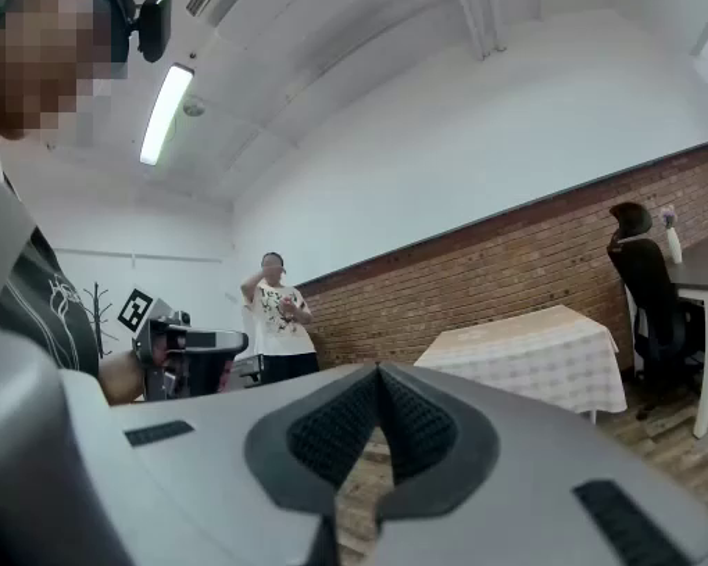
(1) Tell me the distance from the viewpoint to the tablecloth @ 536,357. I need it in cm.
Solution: 61.9cm.
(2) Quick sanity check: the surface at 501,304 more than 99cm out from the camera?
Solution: Yes.
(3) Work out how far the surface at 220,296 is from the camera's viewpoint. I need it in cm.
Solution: 299.9cm.
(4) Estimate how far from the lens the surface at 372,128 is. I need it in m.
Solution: 1.708m.
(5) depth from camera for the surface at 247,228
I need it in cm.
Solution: 301.3cm.
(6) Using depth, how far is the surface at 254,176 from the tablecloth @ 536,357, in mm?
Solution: 3687mm.
